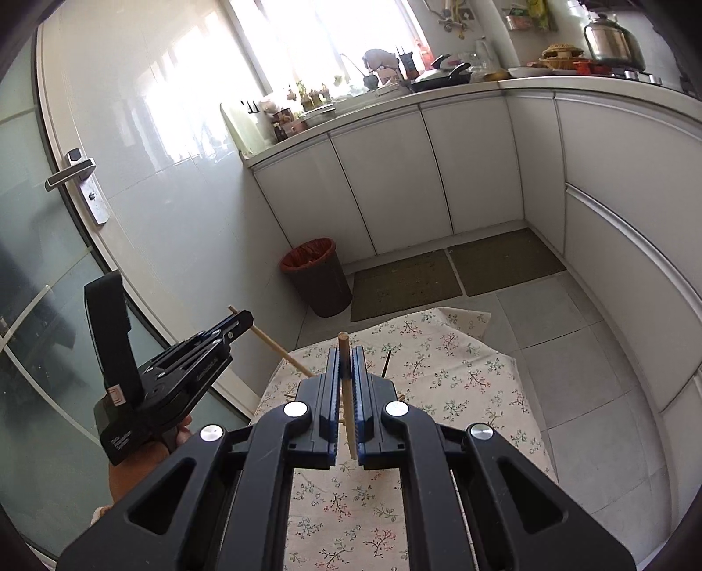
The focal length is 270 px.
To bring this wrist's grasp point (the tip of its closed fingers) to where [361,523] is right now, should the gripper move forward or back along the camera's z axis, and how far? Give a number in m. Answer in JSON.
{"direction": "forward", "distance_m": 0.209}

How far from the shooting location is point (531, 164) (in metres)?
0.847

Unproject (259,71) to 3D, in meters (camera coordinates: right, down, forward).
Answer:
(-0.586, -1.477, 1.311)

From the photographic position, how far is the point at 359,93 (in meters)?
1.347

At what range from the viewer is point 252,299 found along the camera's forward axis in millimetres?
975

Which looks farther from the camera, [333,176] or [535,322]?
[333,176]

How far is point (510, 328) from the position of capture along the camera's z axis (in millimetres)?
824

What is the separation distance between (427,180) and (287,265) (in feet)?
2.432

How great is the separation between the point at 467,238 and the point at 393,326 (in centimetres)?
85.4

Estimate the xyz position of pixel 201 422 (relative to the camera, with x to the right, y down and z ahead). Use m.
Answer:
(-0.323, 0.294, 0.489)

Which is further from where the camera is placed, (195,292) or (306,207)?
(306,207)

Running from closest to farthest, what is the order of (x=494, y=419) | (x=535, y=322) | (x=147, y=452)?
(x=147, y=452), (x=494, y=419), (x=535, y=322)

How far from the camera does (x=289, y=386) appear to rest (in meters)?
0.665

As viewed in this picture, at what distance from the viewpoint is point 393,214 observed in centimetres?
121.9

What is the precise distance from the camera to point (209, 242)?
2.662 ft

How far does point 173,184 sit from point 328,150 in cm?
65.9

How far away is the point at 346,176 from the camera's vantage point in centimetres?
112.3

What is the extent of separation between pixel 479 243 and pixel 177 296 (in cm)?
133.4

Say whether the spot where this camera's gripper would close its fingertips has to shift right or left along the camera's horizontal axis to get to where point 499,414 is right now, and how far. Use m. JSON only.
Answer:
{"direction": "right", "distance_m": 0.283}

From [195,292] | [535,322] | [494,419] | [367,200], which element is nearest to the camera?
[494,419]

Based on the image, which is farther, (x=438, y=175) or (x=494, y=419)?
(x=438, y=175)

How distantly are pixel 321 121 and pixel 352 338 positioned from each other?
1.222 metres

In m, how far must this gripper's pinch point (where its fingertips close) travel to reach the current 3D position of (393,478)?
0.407

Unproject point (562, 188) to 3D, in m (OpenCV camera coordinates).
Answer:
(0.774, -0.365, 0.688)

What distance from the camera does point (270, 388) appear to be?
683 millimetres

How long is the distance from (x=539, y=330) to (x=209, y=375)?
97.6 centimetres

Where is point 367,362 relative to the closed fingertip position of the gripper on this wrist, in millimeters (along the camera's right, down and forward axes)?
(50, 134, 501)
